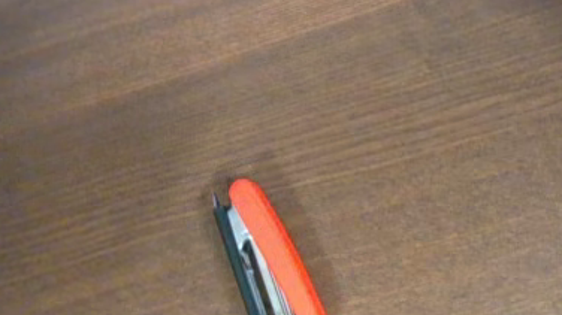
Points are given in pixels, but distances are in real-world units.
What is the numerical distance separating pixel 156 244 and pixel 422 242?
0.172 meters

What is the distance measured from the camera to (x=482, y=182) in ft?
0.899

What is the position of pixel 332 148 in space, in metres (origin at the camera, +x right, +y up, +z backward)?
(0.034, 0.005, -0.309)

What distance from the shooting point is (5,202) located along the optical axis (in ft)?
1.232

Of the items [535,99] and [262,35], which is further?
[262,35]

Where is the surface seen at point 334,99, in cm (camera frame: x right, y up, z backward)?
(3.5, 3.8, -31.7)

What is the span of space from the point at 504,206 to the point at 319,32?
0.546ft

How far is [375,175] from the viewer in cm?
29.6

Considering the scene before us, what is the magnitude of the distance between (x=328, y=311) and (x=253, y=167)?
103 millimetres

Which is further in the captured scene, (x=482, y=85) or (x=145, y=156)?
(x=145, y=156)

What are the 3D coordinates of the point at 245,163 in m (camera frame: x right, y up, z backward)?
(-0.022, -0.004, -0.325)

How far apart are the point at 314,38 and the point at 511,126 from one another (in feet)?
0.463

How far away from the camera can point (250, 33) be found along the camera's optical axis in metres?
0.348

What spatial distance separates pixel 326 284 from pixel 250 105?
0.423ft

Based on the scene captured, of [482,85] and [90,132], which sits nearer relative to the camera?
[482,85]

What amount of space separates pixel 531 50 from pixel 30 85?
1.165 ft

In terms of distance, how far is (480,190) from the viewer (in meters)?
0.273

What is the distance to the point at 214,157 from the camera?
1.092 feet

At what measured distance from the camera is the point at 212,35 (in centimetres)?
35.7

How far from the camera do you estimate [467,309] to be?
26.0 cm

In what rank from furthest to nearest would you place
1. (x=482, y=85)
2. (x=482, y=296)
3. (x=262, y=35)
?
(x=262, y=35)
(x=482, y=85)
(x=482, y=296)

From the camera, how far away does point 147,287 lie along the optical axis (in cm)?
32.5

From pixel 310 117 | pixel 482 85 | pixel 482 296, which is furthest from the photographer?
pixel 310 117
